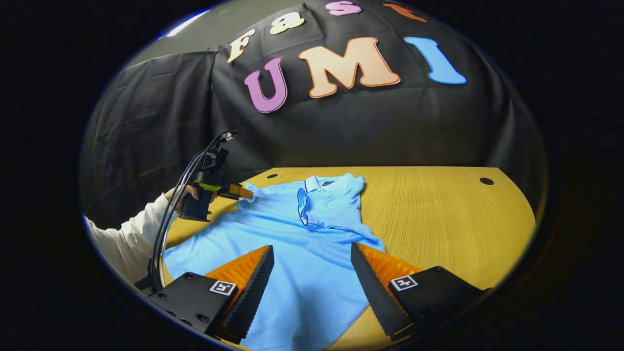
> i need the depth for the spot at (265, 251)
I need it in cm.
12.6
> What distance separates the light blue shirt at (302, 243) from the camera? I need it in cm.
24.1
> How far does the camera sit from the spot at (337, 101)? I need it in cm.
52.4
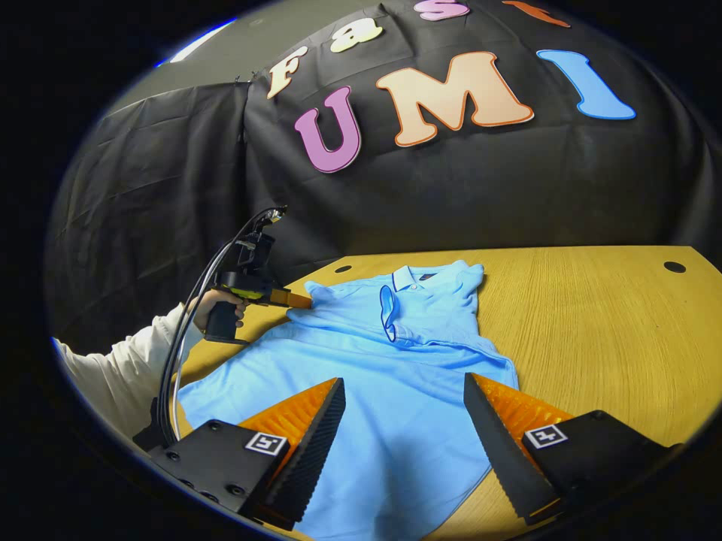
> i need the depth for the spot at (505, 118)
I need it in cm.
37.1
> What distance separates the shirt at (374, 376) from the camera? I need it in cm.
24.0
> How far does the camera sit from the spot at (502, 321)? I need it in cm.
26.2
